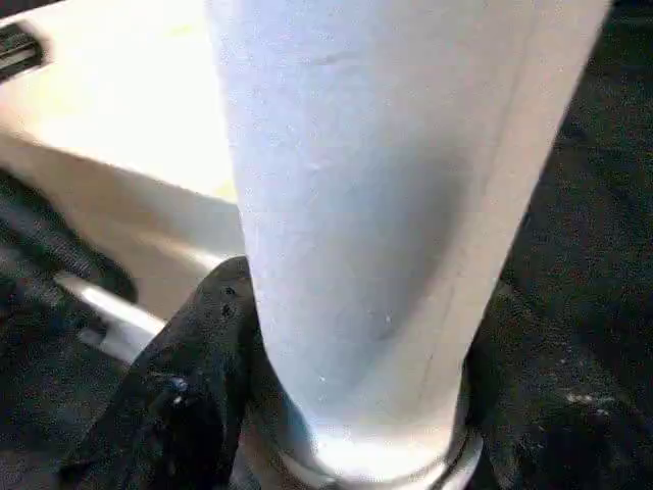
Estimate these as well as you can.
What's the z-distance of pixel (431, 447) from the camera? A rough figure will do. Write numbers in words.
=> eight centimetres
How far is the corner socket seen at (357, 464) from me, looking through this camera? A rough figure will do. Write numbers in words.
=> eight centimetres
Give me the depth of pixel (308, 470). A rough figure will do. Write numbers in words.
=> eight centimetres
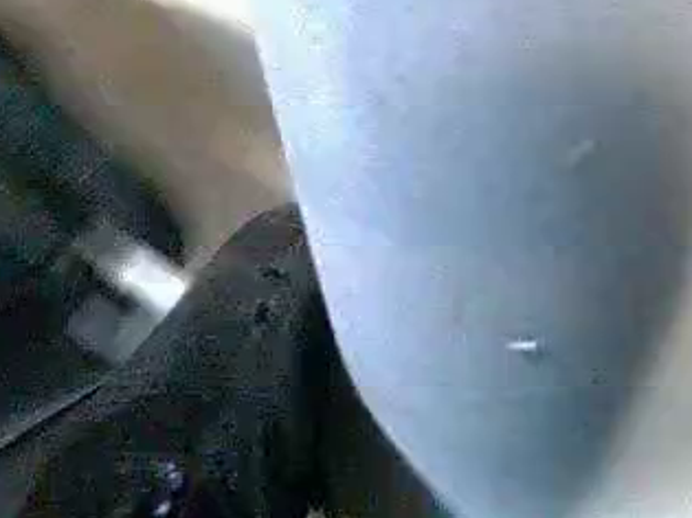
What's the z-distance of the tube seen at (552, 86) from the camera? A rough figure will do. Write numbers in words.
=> five centimetres
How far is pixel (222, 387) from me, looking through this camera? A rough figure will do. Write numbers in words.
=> seven centimetres
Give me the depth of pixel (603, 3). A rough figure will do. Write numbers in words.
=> four centimetres
